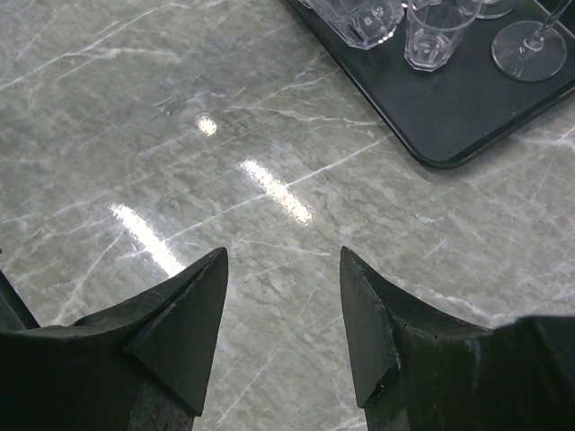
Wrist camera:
Moving sideways at a steady speed, the black tray at pixel (x=447, y=114) would exit the picture slowest by heading which way, left or right?
Left.
Could the gripper sweep through the whole right half of the photo and hit the small tumbler at pixel (x=428, y=45)?
Yes.
If the arm reached for the image centre instead of the black tray at pixel (x=447, y=114), which way would it need to shift to reach the black tray at pixel (x=447, y=114), right or left?
Right.
If this picture were projected onto a translucent screen, which side would the small tumbler at pixel (x=428, y=45) be on for someone watching from behind it: left or right?
Left.
